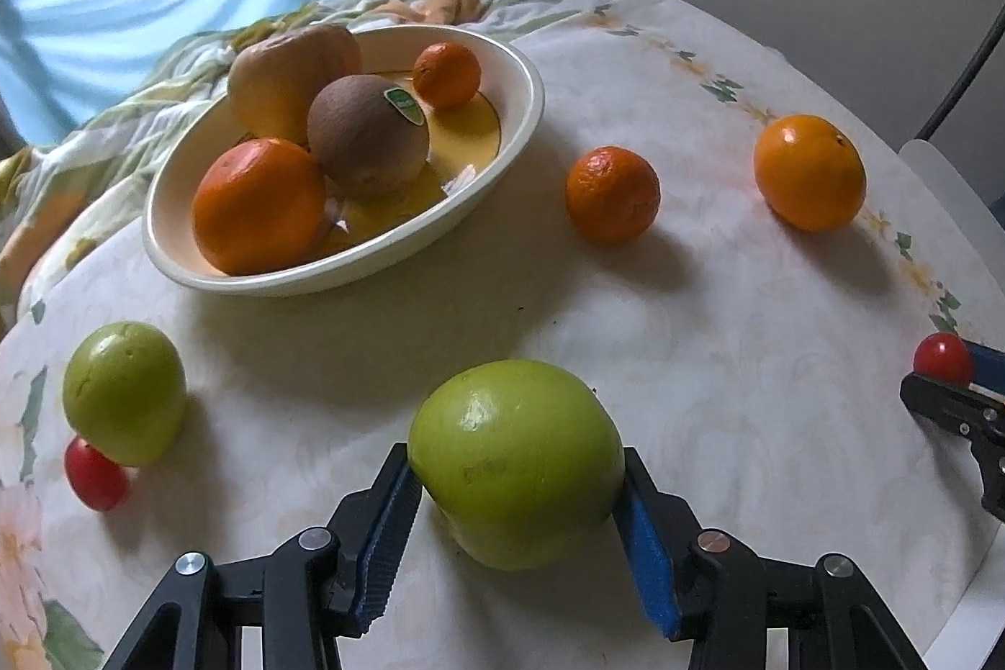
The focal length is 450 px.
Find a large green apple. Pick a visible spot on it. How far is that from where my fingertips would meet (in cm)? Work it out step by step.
Where the fingertips would meet: pixel (516, 458), depth ~ 13.1 cm
Large green apple: pixel (512, 446), depth ~ 8.6 cm
Ahead = object depth - fingertip depth = 8.6 - 13.1 = -4.5 cm
Right of the fingertips ~ -0.1 cm
Down from the fingertips ~ -1.4 cm
Total distance = sqrt(ahead**2 + right**2 + down**2) = sqrt((-4.5)**2 + (-0.1)**2 + (-1.4)**2) = 4.7 cm
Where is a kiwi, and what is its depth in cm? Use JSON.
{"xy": [373, 147], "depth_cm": 14.6}
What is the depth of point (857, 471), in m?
0.12
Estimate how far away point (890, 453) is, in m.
0.13
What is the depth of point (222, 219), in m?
0.12
